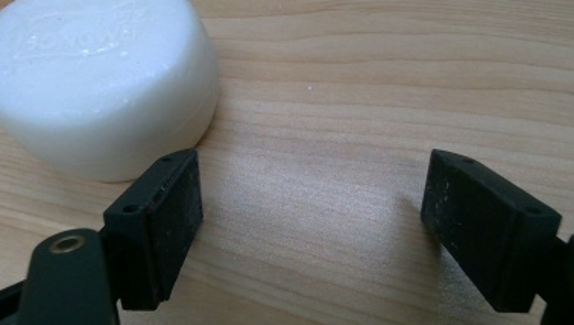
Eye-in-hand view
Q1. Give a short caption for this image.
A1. White soap-like bar beside black gripper jaws

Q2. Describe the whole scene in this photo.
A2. Two black gripper jaws stand apart over a light wood-grain surface, with nothing between them. At the upper left is a smooth, rounded white object that looks like a bar of soap, with raised lettering on its top. It is partly cut off by the edge of the photo.

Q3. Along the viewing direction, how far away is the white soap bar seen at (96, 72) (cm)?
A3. roughly 8.3 centimeters

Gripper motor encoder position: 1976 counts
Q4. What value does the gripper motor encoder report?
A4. 1976 counts

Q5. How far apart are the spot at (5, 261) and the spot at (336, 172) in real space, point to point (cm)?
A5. roughly 10.5 centimeters

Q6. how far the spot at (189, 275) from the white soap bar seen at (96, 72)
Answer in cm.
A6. roughly 6.1 centimeters

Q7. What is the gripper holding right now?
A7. Nothing; the jaws are open and empty.

